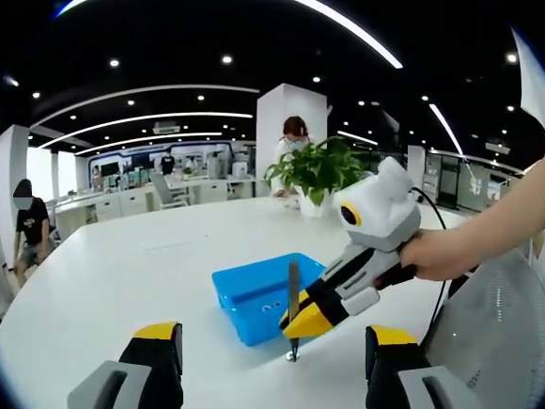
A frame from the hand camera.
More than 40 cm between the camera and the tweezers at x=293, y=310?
no
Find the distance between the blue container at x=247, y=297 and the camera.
30 cm
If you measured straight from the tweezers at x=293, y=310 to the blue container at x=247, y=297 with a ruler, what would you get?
14 cm
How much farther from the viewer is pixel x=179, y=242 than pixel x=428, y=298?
29 cm
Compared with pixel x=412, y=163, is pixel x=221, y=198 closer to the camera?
yes
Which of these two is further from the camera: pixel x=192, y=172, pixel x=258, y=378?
pixel x=192, y=172
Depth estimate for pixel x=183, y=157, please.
456 cm
